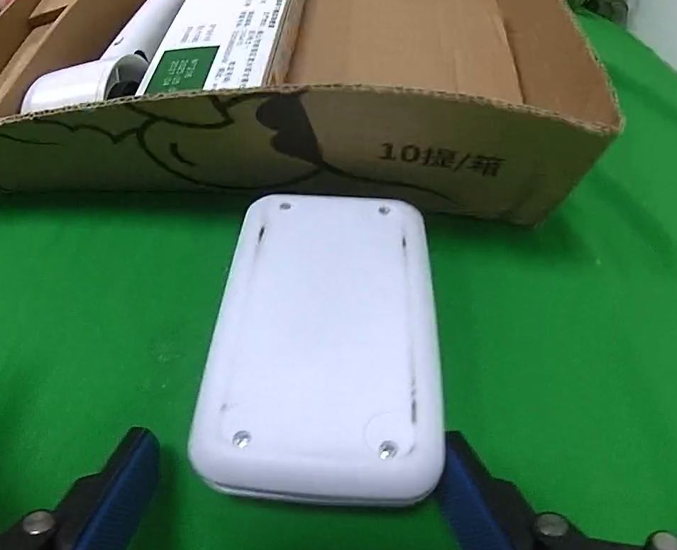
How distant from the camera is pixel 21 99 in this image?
0.148 metres

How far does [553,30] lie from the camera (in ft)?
0.545

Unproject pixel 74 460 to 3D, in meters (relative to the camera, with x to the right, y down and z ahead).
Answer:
(-0.084, 0.058, 0.111)

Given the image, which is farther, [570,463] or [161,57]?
[161,57]

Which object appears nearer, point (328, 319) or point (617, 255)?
point (328, 319)

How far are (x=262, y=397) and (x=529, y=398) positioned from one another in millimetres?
87

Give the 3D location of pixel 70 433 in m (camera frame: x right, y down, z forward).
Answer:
(-0.087, 0.051, 0.116)

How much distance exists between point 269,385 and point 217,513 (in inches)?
1.68

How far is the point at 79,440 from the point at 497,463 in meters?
0.133

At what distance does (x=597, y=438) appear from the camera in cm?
12.2

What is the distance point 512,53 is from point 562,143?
0.137 meters

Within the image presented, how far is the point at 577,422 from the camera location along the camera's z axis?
0.411 feet

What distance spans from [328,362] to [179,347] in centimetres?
5.6

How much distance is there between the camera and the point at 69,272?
151mm

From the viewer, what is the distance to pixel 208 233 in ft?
0.522

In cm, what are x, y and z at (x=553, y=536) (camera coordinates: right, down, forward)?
(4.5, 5.1, 6.9)

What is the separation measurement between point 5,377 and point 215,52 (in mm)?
160

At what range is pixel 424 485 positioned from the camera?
0.308 ft

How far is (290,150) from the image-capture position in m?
0.141

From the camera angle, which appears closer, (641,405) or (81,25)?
(641,405)

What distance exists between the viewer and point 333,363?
0.356 feet
